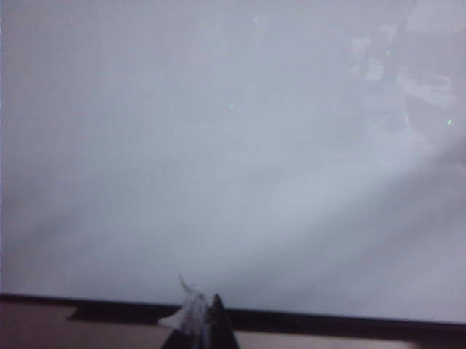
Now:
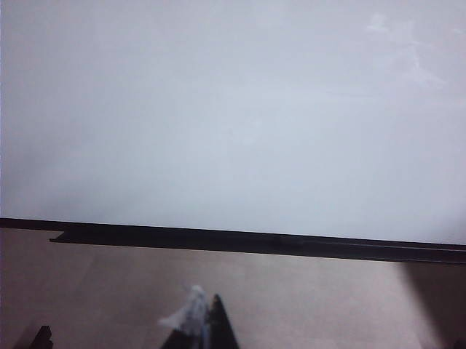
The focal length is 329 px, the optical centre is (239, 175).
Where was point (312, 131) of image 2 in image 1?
[304, 224]
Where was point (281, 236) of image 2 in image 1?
[278, 313]
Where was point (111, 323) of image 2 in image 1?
out of view
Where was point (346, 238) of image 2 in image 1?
[338, 315]
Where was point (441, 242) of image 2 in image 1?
[427, 319]
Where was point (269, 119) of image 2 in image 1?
[265, 214]
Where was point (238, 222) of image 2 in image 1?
[238, 300]
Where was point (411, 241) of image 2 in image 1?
[398, 318]
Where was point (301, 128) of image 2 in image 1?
[294, 221]
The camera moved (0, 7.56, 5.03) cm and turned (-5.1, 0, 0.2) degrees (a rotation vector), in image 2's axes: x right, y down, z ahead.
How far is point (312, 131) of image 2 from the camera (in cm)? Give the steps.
In image 1: (304, 224)
Lens distortion: small
Without the rotation = (304, 224) rotated by (5.1, 0, -0.2) degrees = (304, 194)
Disparity in y = 194 - 131 = 63 px
Pixels from centre = 194 - 175 = 19 px
Depth = (focal length * move down - pixels from centre * move ahead) / disparity = (329 * 7.56 - 19 * 5.03) / 63 = (2487.24 - 95.57) / 63 = 2391.67 / 63 = 38.0 cm
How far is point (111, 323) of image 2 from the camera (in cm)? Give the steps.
In image 1: out of view, so can't triangulate
Estimated depth: about 111.2 cm
